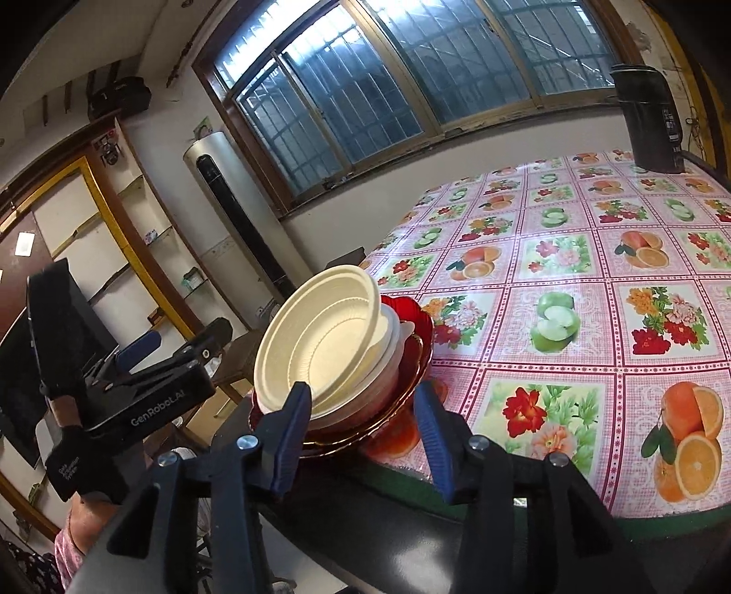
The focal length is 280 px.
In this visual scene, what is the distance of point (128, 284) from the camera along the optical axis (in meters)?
1.46

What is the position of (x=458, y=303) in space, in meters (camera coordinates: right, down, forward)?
(0.113, -0.014, 0.316)

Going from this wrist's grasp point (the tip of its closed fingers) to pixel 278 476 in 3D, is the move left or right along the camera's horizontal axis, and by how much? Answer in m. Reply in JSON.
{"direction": "left", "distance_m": 0.025}

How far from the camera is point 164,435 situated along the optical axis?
1.07 meters

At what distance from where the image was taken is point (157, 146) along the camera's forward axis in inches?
57.39

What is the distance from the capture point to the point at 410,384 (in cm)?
20.3

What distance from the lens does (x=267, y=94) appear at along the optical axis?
158.6 centimetres

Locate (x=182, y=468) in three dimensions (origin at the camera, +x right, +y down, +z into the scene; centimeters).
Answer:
(-5.5, 4.7, 6.4)

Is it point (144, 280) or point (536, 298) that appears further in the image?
point (144, 280)

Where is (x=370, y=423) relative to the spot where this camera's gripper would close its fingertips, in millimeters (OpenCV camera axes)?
(6, 45, 71)

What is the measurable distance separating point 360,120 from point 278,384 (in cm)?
183.0

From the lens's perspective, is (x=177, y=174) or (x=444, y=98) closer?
(x=444, y=98)

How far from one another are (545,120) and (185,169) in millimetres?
2365

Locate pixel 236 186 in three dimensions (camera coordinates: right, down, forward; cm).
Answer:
(-85.6, -88.2, 165.2)

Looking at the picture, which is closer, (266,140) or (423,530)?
(423,530)

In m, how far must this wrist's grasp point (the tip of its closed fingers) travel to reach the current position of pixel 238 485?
0.08

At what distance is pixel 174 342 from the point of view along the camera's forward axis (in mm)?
1693

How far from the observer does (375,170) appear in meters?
1.50

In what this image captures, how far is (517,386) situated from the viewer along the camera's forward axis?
189mm

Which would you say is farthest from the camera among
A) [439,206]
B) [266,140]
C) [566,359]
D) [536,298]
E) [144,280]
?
[266,140]

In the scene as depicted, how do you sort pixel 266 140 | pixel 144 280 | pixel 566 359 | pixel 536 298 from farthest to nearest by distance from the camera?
pixel 266 140, pixel 144 280, pixel 536 298, pixel 566 359

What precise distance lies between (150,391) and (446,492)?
0.13 m

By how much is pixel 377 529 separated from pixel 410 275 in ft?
1.17

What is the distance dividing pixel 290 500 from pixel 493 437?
172mm

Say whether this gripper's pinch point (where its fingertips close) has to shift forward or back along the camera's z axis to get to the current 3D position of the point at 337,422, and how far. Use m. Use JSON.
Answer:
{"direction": "forward", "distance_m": 0.066}

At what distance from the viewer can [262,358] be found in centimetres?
26.7

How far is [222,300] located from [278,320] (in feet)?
5.97
